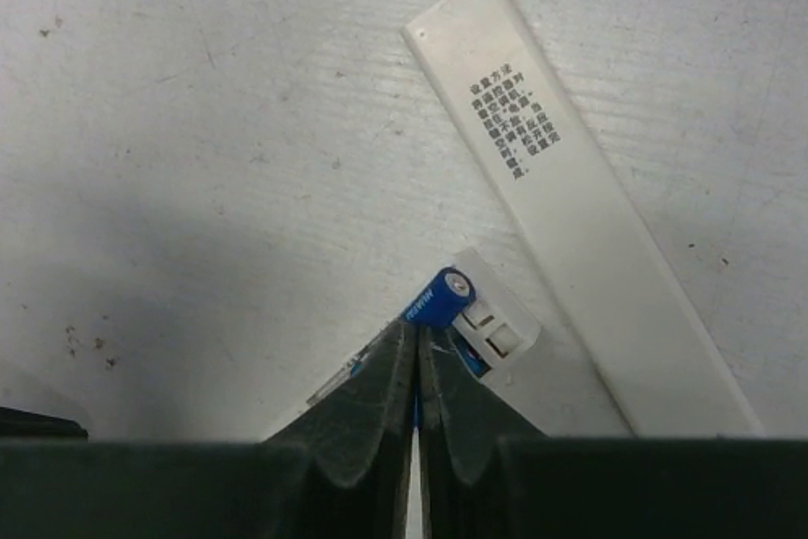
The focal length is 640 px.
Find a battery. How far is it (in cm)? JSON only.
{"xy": [450, 292], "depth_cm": 15.5}
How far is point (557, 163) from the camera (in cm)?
16.4
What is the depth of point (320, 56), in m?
0.182
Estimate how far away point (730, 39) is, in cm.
15.5
